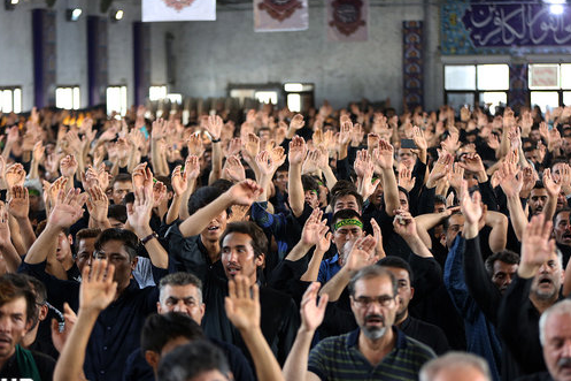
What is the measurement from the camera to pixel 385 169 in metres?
7.35

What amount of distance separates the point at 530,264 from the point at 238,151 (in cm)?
633

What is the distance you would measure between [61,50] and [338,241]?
18.5 meters

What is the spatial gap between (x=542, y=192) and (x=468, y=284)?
322 cm

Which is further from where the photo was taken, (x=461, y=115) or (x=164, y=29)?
(x=164, y=29)

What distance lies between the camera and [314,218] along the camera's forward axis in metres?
5.43

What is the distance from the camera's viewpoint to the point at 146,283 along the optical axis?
5.98 meters

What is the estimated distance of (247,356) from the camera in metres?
4.82

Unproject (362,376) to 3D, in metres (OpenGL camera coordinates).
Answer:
(0.29, -0.70, -3.92)

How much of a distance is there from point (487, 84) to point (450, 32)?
1.64 metres

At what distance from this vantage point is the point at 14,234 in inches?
247

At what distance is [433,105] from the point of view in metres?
27.4

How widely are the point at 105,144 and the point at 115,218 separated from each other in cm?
548

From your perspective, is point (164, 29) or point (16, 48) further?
point (164, 29)

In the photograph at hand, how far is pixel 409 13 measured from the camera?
27309 mm

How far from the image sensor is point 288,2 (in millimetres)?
15147

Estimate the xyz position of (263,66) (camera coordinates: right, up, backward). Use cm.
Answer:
(-60, 342, -2862)

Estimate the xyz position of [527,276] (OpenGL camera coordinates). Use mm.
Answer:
(1012, -360, -4316)

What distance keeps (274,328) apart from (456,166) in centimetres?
302

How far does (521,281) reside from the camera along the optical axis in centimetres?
432

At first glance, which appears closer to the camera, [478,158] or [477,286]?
[477,286]

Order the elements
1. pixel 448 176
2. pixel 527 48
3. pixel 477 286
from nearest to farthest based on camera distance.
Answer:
1. pixel 477 286
2. pixel 448 176
3. pixel 527 48

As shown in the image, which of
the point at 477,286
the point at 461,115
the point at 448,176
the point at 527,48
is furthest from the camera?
the point at 527,48
